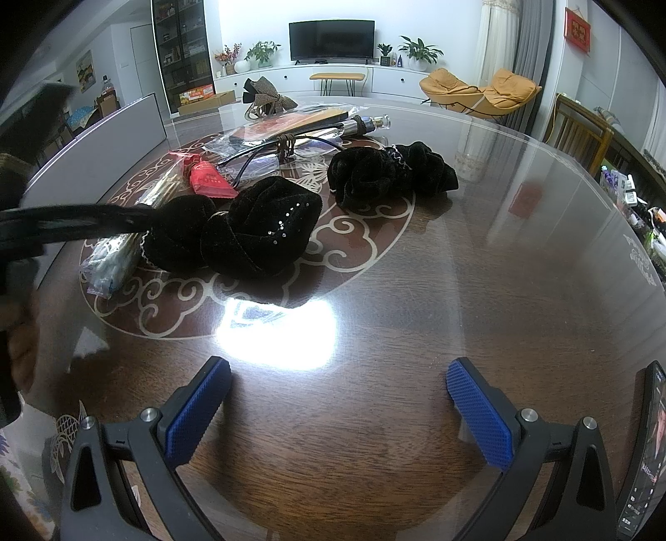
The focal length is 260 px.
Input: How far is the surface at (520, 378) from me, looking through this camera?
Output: About 4.2 inches
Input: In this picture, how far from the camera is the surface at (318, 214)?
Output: About 5.2 inches
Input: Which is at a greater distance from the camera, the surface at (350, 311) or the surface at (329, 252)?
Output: The surface at (329, 252)
